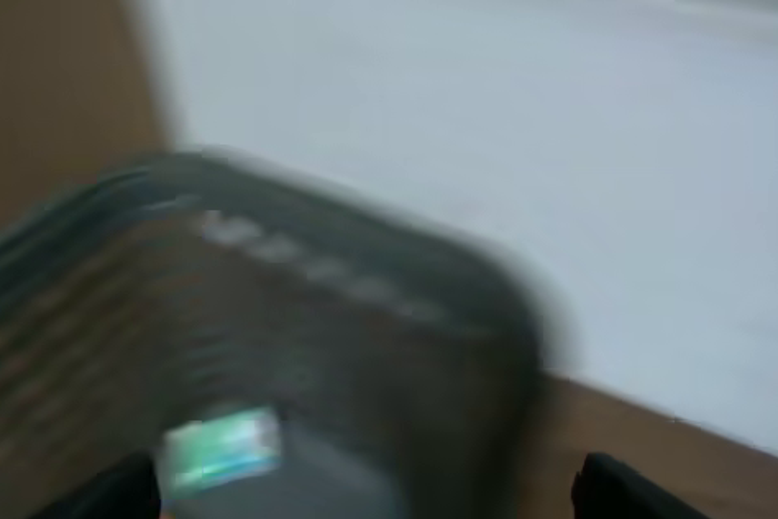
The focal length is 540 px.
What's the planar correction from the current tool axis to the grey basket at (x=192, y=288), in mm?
left by 126 / down by 95
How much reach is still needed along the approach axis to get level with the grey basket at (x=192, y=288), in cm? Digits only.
28.3
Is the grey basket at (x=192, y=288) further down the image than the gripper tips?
no
